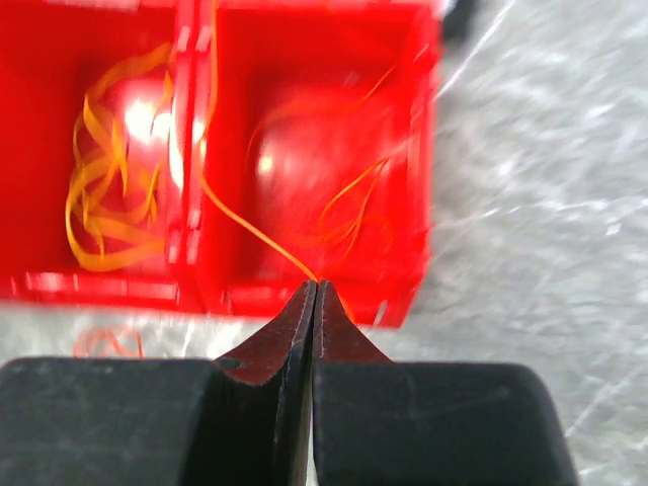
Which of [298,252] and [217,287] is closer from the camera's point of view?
[217,287]

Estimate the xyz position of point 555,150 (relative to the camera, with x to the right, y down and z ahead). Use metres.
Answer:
(0.156, -0.063, 0.276)

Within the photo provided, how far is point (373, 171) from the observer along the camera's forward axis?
0.895 feet

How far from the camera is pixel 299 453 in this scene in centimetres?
7.2

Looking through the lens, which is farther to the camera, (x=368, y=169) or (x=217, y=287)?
(x=368, y=169)

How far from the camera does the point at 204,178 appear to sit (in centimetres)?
19.9

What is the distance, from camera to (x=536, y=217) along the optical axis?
0.276 m

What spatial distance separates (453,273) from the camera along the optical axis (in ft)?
0.908

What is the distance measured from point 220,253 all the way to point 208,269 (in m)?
0.020

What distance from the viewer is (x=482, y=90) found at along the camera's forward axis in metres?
0.274

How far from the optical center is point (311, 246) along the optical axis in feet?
0.899

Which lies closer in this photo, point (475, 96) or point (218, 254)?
point (218, 254)

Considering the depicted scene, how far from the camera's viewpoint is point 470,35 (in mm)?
273

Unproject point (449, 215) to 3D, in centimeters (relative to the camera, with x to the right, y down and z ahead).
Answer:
(8.1, -1.8, 27.6)

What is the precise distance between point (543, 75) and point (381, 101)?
11.5 cm

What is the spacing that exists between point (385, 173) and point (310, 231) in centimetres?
6.5

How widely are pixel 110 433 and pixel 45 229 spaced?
28.1 centimetres

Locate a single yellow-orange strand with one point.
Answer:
(268, 240)
